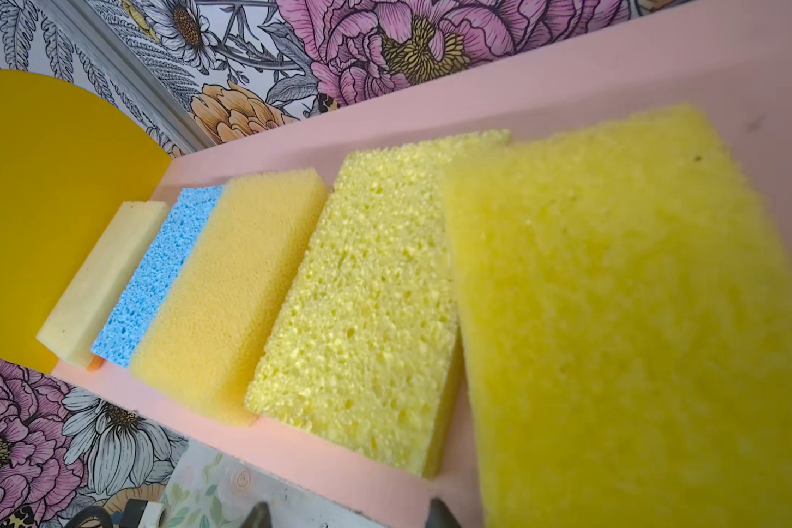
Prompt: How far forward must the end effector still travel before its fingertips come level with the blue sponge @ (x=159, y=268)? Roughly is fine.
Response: 16 cm

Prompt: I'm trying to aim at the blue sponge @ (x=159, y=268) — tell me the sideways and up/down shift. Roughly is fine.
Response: Left: 12 cm, up: 1 cm

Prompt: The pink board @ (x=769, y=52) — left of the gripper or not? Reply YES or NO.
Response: NO

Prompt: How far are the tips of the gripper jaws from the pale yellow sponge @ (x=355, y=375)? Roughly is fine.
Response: 4 cm

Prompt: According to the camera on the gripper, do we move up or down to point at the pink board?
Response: Up

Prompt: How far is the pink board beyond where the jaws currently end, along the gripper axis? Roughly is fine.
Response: 8 cm

